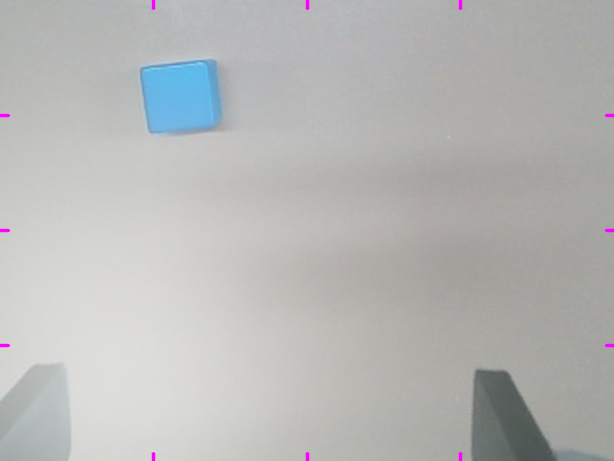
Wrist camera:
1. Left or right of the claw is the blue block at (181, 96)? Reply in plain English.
Easy: left.
